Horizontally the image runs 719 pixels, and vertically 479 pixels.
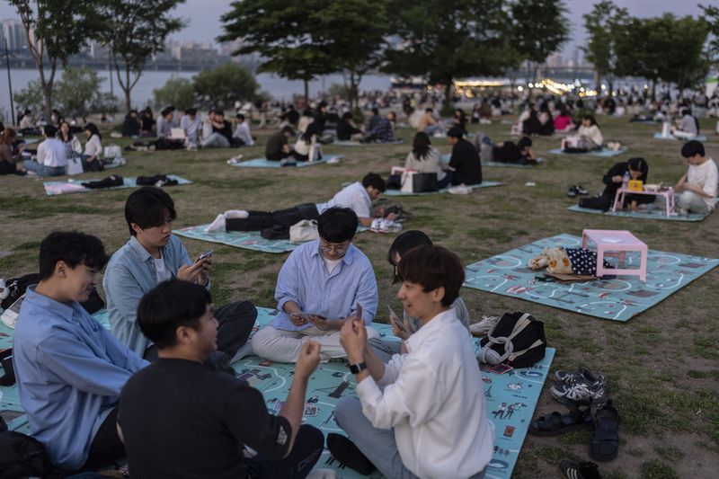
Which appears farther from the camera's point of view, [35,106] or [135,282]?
[35,106]

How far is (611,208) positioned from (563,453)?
7434 mm

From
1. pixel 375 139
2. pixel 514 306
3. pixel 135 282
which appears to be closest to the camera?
pixel 135 282

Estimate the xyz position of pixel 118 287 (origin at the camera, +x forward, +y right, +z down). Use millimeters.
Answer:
(4184, -1533, 303)

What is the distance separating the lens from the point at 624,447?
150 inches

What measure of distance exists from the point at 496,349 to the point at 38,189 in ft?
34.4

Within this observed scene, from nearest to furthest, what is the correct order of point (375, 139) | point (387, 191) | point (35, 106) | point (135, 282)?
point (135, 282) < point (387, 191) < point (375, 139) < point (35, 106)

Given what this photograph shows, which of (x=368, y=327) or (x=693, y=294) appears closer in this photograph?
(x=368, y=327)

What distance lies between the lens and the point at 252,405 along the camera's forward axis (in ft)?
7.93

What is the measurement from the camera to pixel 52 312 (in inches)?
123

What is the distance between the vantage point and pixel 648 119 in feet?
99.4

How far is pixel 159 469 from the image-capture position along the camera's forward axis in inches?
98.2

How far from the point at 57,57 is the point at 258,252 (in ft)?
63.6

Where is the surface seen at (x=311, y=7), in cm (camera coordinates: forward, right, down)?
(2689, -196, -947)

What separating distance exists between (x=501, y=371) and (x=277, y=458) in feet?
8.55

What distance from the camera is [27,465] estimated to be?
3043 millimetres

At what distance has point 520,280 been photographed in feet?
22.7

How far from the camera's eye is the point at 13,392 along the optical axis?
174 inches

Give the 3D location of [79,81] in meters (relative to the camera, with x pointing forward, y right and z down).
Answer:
(33.94, -14.43, -8.15)

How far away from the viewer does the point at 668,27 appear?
37750 mm

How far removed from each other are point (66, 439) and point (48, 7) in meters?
22.8

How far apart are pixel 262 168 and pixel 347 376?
11220mm

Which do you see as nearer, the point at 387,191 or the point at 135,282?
the point at 135,282
